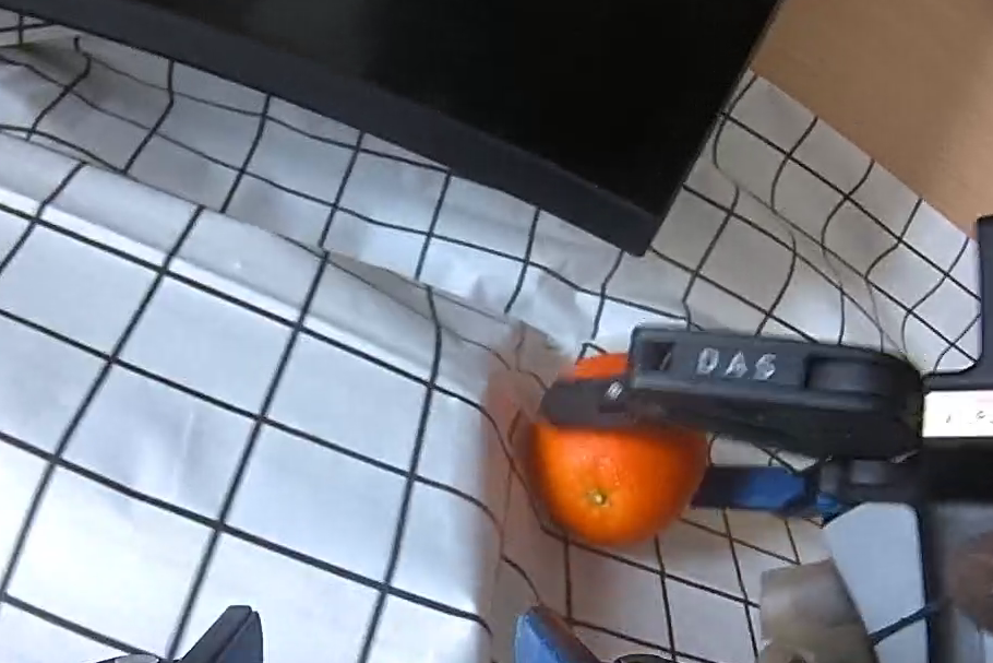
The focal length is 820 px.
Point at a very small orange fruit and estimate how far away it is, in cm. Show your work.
Position in the image: (610, 487)
Endpoints: (538, 481), (696, 489)
Apparent span = sqrt((696 - 538)^2 + (489 - 481)^2) = 158 px
True span: about 6.0 cm
Depth = focal length * true span / apparent span = 820 * 6.0 / 158 = 31.1 cm
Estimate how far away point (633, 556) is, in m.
0.330
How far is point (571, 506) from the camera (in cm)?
29.7
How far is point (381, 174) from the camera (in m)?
0.396
